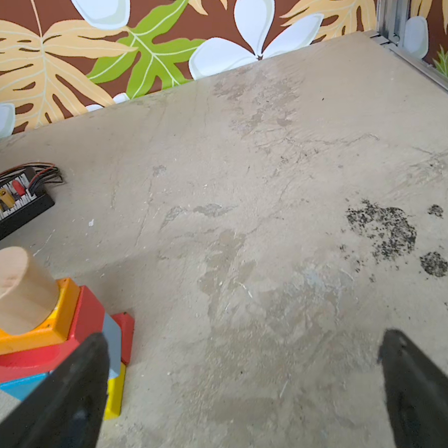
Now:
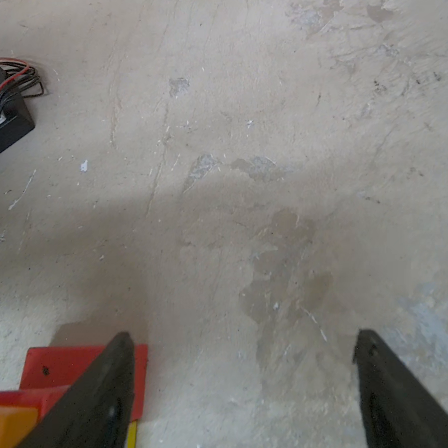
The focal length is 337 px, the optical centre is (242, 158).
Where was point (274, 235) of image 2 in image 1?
[220, 245]
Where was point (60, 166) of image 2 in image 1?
[73, 225]
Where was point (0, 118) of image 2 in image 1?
[33, 196]
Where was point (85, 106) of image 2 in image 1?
[93, 188]
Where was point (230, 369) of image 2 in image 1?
[191, 324]
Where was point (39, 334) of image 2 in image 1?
hidden
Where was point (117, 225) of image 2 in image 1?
[114, 254]
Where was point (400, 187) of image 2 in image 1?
[295, 209]
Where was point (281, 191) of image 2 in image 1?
[224, 220]
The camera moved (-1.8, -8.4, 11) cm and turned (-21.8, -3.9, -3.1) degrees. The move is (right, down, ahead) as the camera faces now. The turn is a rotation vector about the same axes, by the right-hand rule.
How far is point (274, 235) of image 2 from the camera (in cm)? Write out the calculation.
In image 1: (220, 245)
Lens distortion: small, but non-square pixels can throw off triangulation
Depth by eye ~ 18.9 cm
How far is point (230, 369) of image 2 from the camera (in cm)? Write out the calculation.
In image 1: (191, 324)
Lens distortion: small, but non-square pixels can throw off triangulation
Depth by eye ~ 16.4 cm
